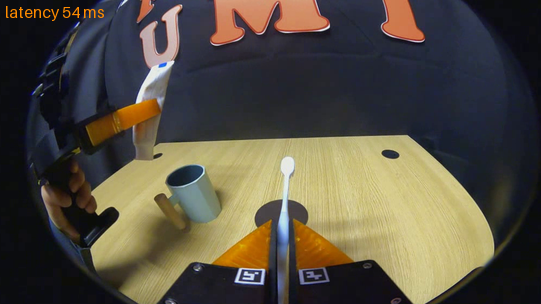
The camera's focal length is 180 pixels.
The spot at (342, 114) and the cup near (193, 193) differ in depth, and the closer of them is the cup near (193, 193).
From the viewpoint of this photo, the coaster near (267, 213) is 0.295 meters away.
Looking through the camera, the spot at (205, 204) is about 0.270 meters away.
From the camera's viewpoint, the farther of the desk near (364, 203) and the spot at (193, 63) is the spot at (193, 63).
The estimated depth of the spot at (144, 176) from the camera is 0.490 meters.
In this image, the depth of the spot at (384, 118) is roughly 0.464 meters.
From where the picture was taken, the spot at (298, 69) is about 0.439 meters away.
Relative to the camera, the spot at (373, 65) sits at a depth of 0.371 meters.
